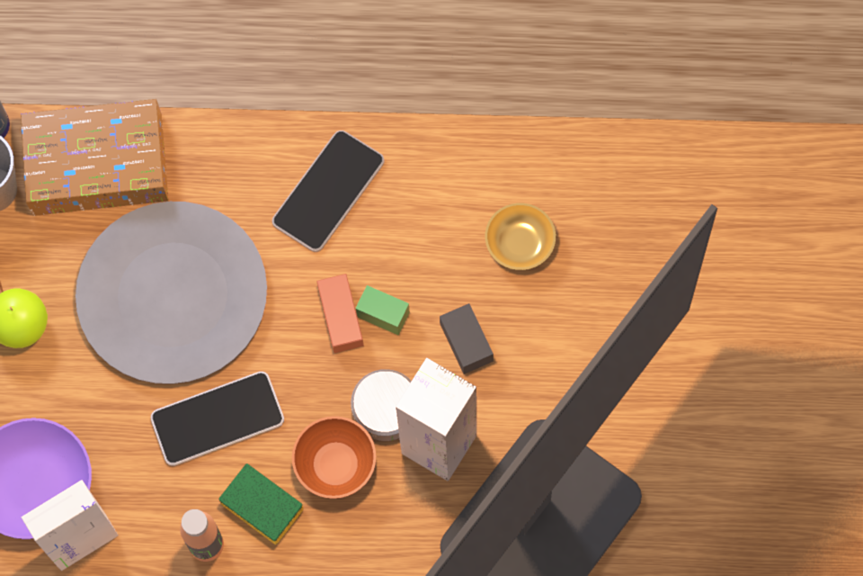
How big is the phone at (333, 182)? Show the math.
Actual size ≈ 15.6 cm
Edges: (293, 238), (362, 143)
Size in the image = √((362 − 293)² + (238 − 143)²) = 117 px
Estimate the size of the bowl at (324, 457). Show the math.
Actual size ≈ 10.2 cm
Edges: (292, 457), (375, 457)
Size in the image = 375 − 292 = 83 px
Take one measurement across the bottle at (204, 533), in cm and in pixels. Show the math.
Actual size ≈ 4.2 cm
Edges: (185, 543), (217, 527)
Size in the image = √((217 − 185)² + (543 − 527)²) = 36 px
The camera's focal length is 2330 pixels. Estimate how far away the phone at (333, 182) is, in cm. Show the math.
Distance from the camera = focal length × actual size / size in the image = 2330 × 15.6 / 117 = 310.7 cm
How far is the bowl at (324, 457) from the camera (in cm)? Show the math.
Distance from the camera = focal length × actual size / size in the image = 2330 × 10.2 / 83 = 286.3 cm
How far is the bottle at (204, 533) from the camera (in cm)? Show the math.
Distance from the camera = focal length × actual size / size in the image = 2330 × 4.2 / 36 = 271.8 cm
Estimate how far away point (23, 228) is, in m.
2.99
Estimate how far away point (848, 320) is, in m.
2.93
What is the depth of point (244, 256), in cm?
295.8
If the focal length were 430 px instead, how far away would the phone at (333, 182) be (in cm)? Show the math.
Distance from the camera = focal length × actual size / size in the image = 430 × 15.6 / 117 = 57.3 cm
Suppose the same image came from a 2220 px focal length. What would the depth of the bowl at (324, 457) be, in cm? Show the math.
Distance from the camera = focal length × actual size / size in the image = 2220 × 10.2 / 83 = 272.8 cm
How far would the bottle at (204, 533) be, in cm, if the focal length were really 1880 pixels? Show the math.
Distance from the camera = focal length × actual size / size in the image = 1880 × 4.2 / 36 = 219.3 cm
